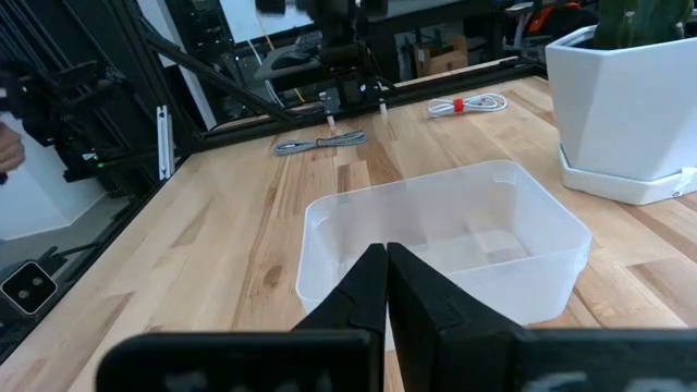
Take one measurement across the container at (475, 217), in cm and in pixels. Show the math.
Actual span ≈ 20.8 cm
Edges: (303, 230), (589, 246)
Span in the image = √((589 - 303)² + (246 - 230)²) = 286 px
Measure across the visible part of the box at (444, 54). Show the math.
Actual span ≈ 46.4 cm
Edges: (415, 61), (466, 49)
Span in the image = √((466 - 415)² + (61 - 49)²) = 52 px
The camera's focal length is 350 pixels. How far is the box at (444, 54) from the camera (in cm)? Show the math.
Depth = focal length × actual span / span in the image = 350 × 46.4 / 52 = 312.3 cm
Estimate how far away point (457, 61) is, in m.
3.22
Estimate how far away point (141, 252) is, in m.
0.45
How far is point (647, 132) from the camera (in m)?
0.29
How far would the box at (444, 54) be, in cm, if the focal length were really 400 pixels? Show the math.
Depth = focal length × actual span / span in the image = 400 × 46.4 / 52 = 356.9 cm
